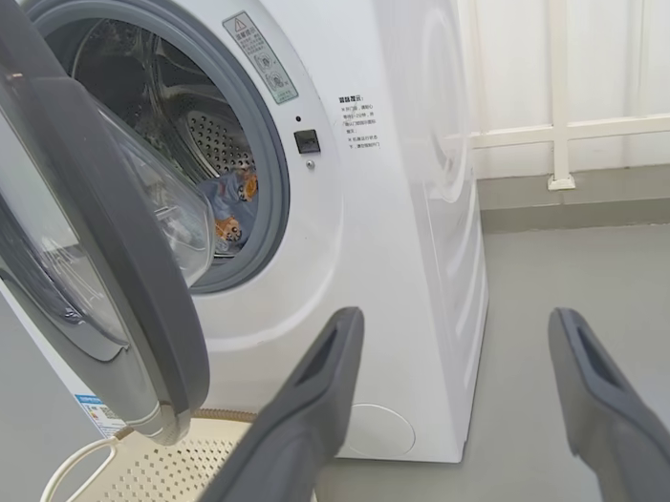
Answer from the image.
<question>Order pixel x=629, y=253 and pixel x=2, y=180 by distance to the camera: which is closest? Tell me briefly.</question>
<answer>Depth-wise, of pixel x=629, y=253 and pixel x=2, y=180, the nearer is pixel x=2, y=180.</answer>
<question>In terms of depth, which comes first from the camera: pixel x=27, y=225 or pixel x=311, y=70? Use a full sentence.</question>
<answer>Between pixel x=27, y=225 and pixel x=311, y=70, the lens is nearest to pixel x=311, y=70.</answer>
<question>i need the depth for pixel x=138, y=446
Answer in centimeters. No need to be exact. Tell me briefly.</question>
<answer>The photo places pixel x=138, y=446 at a depth of 64 cm.</answer>
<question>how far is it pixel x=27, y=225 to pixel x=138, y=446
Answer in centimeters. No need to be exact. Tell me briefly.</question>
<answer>The straight-line distance between pixel x=27, y=225 and pixel x=138, y=446 is 29 cm.</answer>
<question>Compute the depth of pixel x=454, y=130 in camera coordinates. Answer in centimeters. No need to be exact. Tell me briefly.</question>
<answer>Pixel x=454, y=130 has a depth from the camera of 56 cm.</answer>
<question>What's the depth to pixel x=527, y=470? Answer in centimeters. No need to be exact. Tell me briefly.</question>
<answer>Pixel x=527, y=470 appears at a camera distance of 54 cm.</answer>
